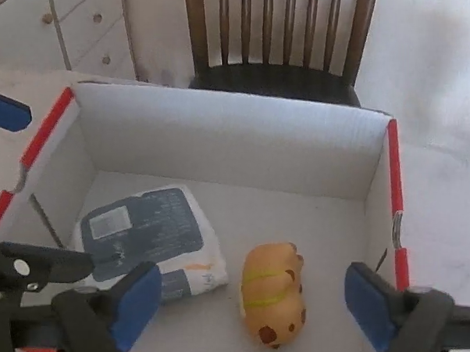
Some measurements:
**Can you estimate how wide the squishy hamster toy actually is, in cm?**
Approx. 4.6 centimetres

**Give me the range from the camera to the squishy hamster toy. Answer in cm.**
Approx. 29.8 centimetres

